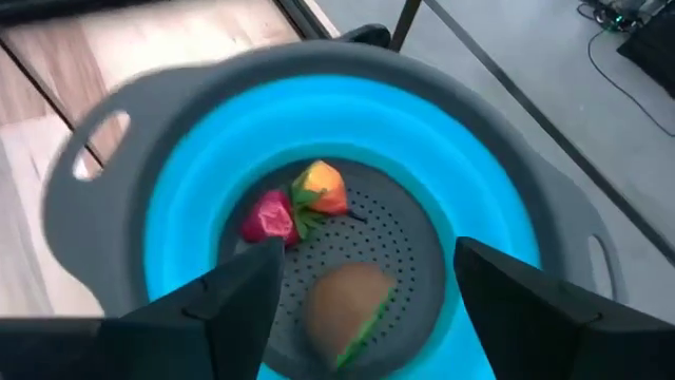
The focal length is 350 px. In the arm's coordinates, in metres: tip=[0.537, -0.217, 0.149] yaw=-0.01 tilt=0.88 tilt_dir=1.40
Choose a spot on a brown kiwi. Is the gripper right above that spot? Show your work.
Brown kiwi: pixel (346, 301)
Spot straight below the gripper: (334, 298)
Offset right in the image ≈ 0.006 m
Offset up in the image ≈ -0.002 m
Image right, in the arm's axes = (cos(yaw), sin(yaw)) = (cos(-0.01), sin(-0.01)) = (1.000, -0.010)
Image up, in the arm's axes = (-sin(yaw), cos(yaw)) = (0.010, 1.000)
Move = offset right × image right + offset up × image up = 0.006 × (1.000, -0.010) + (-0.002) × (0.010, 1.000) = (0.006, -0.002) m
New position = tip + move = (0.537, -0.217) + (0.006, -0.002) = (0.543, -0.219) m
Distance to move = √(0.006² + (-0.002)²) = 0.006 m
Lined up (within 0.02 m)? 0.006 < 0.02, so yes
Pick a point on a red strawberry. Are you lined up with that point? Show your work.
Red strawberry: pixel (267, 220)
Spot straight below the gripper: (334, 298)
Offset right in the image ≈ -0.035 m
Offset up in the image ≈ 0.043 m
Image right, in the arm's axes = (cos(yaw), sin(yaw)) = (cos(-0.01), sin(-0.01)) = (1.000, -0.010)
Image up, in the arm's axes = (-sin(yaw), cos(yaw)) = (0.010, 1.000)
Move = offset right × image right + offset up × image up = -0.035 × (1.000, -0.010) + 0.043 × (0.010, 1.000) = (-0.035, 0.043) m
New position = tip + move = (0.537, -0.217) + (-0.035, 0.043) = (0.502, -0.174) m
Distance to move = √((-0.035)² + 0.043²) = 0.055 m
Lined up (within 0.02 m)? 0.055 ≥ 0.02, so no
